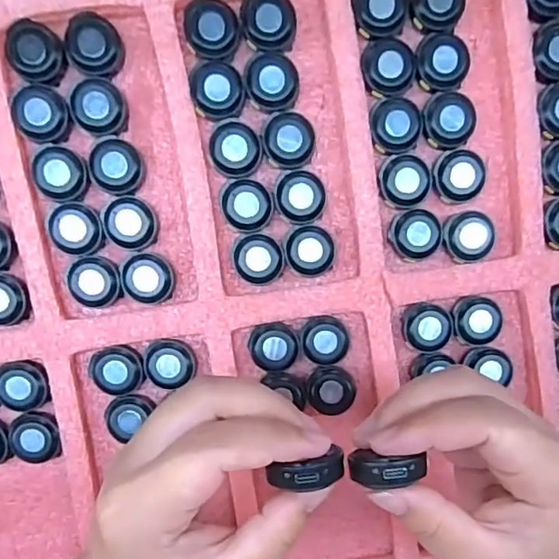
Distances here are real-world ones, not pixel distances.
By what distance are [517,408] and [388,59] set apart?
0.706ft

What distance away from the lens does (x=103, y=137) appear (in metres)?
0.34

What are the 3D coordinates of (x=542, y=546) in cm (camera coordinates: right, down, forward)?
(9.8, 9.9, 18.8)

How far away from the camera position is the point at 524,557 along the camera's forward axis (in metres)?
0.19

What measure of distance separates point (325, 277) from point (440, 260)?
70 millimetres

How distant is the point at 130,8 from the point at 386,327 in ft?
0.73

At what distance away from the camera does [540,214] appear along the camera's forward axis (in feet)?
1.09

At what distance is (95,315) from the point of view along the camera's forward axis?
0.35m

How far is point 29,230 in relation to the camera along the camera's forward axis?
33.9 cm

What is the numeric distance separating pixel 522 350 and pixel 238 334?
0.18m

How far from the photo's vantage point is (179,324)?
0.34 metres

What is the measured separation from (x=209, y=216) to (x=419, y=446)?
19.5cm

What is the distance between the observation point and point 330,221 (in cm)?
34.6

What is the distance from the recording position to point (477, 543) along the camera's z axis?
0.19 metres

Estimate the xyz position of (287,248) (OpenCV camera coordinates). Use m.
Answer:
(0.006, -0.014, 0.334)

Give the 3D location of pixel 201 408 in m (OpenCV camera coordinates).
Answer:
(-0.027, 0.047, 0.198)

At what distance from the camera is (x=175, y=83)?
1.112 ft

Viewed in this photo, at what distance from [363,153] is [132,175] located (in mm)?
129
